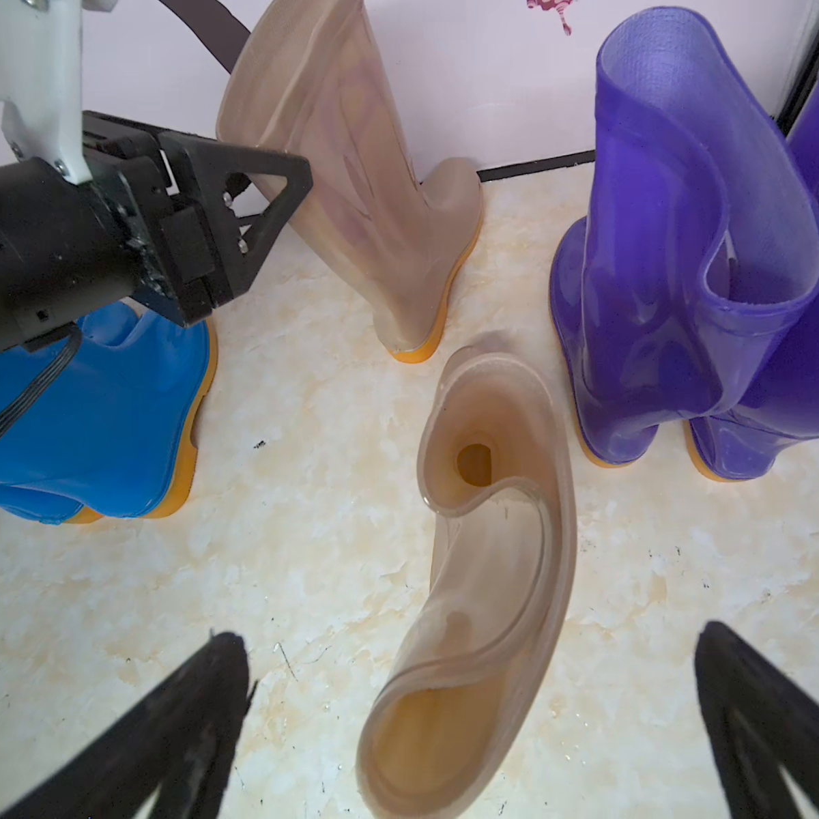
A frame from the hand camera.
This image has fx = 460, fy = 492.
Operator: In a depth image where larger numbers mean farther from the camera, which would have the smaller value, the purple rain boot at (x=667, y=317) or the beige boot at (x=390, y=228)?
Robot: the purple rain boot
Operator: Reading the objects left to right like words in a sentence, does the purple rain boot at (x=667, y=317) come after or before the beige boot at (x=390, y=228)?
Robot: after
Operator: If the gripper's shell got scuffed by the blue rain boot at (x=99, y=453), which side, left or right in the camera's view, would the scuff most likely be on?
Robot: left
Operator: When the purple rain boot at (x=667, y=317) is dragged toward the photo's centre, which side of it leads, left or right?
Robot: left
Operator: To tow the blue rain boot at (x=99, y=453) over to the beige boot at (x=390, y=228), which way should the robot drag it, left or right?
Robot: right
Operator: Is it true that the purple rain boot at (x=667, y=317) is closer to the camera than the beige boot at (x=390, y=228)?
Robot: yes
